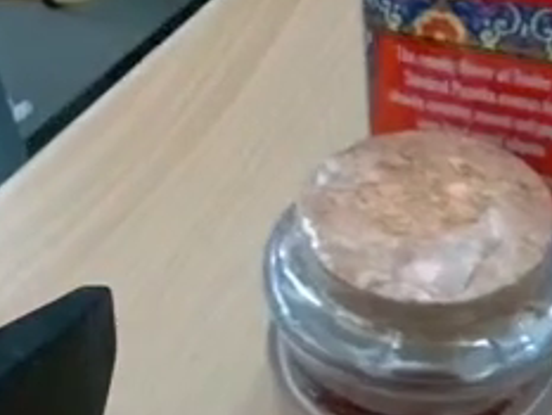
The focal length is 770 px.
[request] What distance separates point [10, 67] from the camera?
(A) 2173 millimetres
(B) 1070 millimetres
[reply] (A)
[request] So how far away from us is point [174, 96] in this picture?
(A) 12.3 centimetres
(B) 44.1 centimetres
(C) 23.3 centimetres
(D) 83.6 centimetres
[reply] (C)
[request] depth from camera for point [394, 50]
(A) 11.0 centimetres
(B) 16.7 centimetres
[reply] (A)
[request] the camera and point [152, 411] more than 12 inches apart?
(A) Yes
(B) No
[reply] (B)
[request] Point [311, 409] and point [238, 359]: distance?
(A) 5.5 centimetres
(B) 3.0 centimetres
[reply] (A)
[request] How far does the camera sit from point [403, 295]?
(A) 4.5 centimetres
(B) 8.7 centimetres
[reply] (B)
